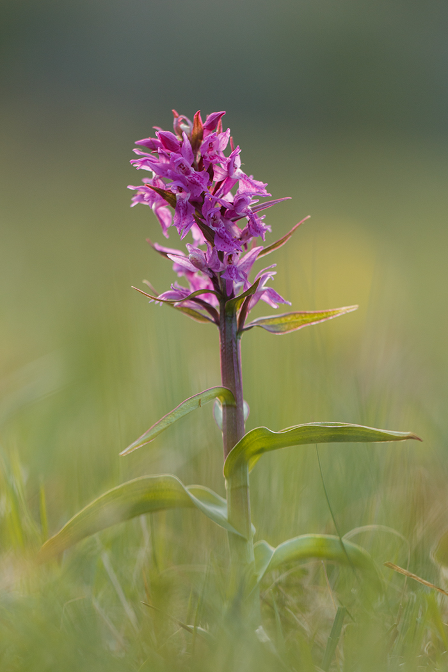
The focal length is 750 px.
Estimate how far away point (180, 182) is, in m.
0.233
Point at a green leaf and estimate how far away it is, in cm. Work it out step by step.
Pixel: (136, 506)
Endpoints: (41, 548), (216, 494)
Span in the image = √((216 - 41)² + (548 - 494)²) = 183 px
True span ≈ 5.6 cm
Distance from the camera = focal length × true span / span in the image = 750 × 5.6 / 183 = 23.0 cm
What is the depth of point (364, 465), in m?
0.273
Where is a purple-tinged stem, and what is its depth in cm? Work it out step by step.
Pixel: (230, 378)
Endpoints: (223, 303), (226, 456)
Span in the image = √((226 - 223)² + (456 - 303)²) = 153 px
True span ≈ 4.9 cm
Distance from the camera = focal length × true span / span in the image = 750 × 4.9 / 153 = 24.0 cm
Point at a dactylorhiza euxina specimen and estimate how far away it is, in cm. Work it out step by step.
Pixel: (220, 301)
Endpoints: (200, 116), (253, 623)
Span in the image = √((253 - 200)² + (623 - 116)²) = 510 px
True span ≈ 16.1 cm
Distance from the camera = focal length × true span / span in the image = 750 × 16.1 / 510 = 23.7 cm
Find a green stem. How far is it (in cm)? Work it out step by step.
Pixel: (241, 475)
Endpoints: (222, 304), (257, 618)
Span in the image = √((257 - 222)² + (618 - 304)²) = 316 px
True span ≈ 10.0 cm
Distance from the camera = focal length × true span / span in the image = 750 × 10.0 / 316 = 23.7 cm
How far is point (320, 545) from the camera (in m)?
0.237
